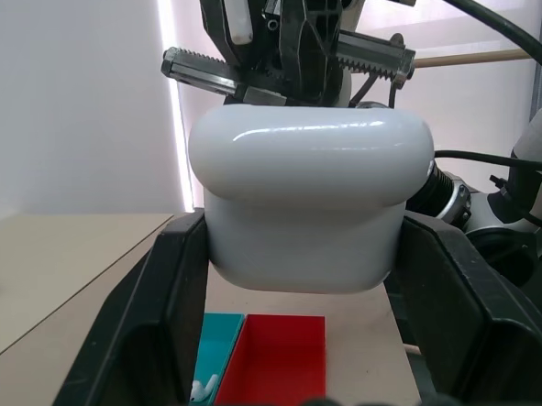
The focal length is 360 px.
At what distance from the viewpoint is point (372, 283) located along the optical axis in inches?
3.61

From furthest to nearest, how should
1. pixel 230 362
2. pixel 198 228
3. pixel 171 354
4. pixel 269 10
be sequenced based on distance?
pixel 230 362, pixel 269 10, pixel 198 228, pixel 171 354

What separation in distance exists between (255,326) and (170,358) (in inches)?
10.77

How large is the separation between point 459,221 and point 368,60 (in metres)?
0.23

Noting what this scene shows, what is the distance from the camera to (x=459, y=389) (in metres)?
0.07

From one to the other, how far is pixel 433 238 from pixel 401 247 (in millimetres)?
15

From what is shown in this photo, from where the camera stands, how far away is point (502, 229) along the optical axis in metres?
0.29

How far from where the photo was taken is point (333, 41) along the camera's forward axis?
13.3cm

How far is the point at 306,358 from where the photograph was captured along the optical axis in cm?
31.1

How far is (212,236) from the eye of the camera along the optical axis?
9.3cm

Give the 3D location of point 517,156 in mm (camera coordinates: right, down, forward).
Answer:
(201, -38, 294)

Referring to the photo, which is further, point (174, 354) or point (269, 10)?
point (269, 10)

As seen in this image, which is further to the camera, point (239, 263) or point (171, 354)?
point (239, 263)

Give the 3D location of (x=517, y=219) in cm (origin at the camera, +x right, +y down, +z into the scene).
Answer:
(19.8, 1.3, 29.0)

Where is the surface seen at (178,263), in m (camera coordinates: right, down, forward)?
(-0.019, 0.012, 0.072)

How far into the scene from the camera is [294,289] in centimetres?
9.5

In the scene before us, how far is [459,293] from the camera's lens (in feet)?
0.22

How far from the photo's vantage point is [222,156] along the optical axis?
0.238 feet

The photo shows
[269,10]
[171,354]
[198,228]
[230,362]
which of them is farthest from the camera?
[230,362]

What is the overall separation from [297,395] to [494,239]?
0.658 feet

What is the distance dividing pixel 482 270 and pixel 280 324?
274mm

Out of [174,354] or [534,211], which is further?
[534,211]

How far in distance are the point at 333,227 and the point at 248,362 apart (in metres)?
0.26
